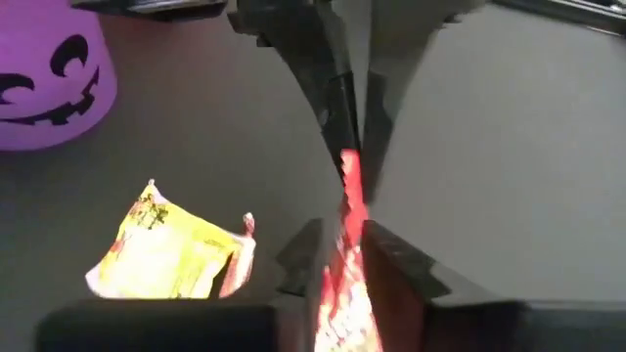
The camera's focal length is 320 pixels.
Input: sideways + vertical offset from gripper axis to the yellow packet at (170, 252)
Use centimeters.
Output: Left: 10.0 centimeters and down: 5.6 centimeters.
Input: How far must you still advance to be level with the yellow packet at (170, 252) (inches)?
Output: 2.7 inches.
